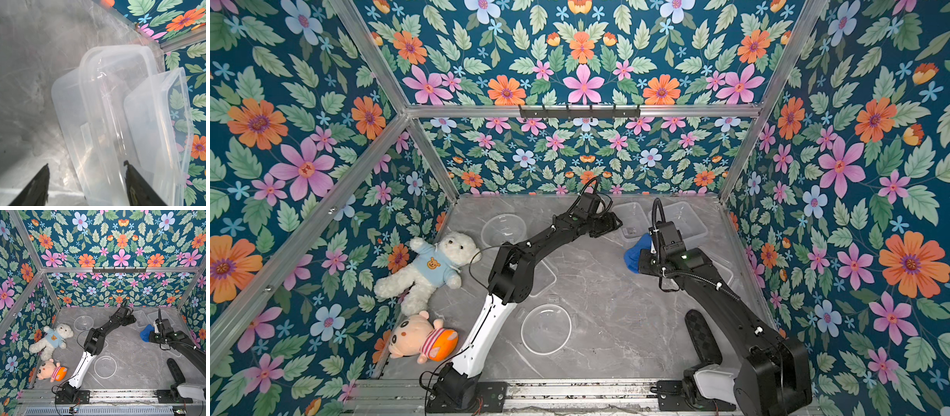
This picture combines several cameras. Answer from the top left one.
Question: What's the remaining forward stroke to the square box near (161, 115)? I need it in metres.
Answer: 0.078 m

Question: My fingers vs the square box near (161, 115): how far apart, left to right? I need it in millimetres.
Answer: right by 101 mm

